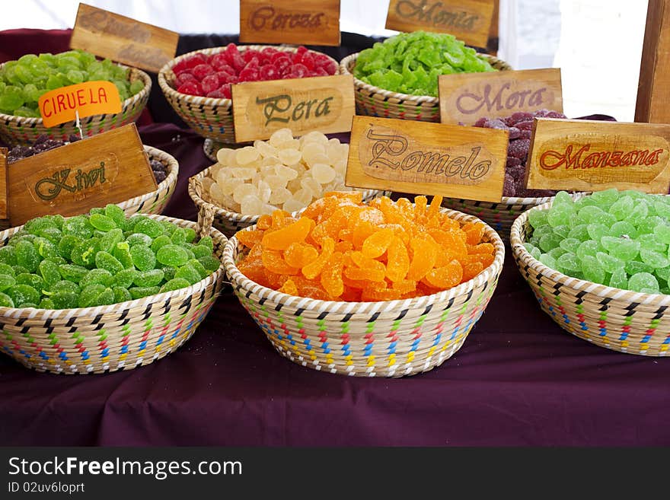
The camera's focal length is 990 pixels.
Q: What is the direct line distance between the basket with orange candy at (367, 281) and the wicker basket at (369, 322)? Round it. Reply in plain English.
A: Straight-line distance, the basket with orange candy at (367, 281) to the wicker basket at (369, 322): 7cm.
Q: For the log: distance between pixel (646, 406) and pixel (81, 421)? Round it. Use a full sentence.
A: Measured in 3D, the distance from pixel (646, 406) to pixel (81, 421) is 69cm.
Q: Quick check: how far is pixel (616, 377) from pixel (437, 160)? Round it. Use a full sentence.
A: As the crow flies, pixel (616, 377) to pixel (437, 160) is 40cm.
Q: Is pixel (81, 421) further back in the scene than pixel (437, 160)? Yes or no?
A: no
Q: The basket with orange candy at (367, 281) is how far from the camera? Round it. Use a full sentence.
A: Judging by eye, the basket with orange candy at (367, 281) is 120cm from the camera.
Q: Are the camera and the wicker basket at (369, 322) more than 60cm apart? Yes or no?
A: yes
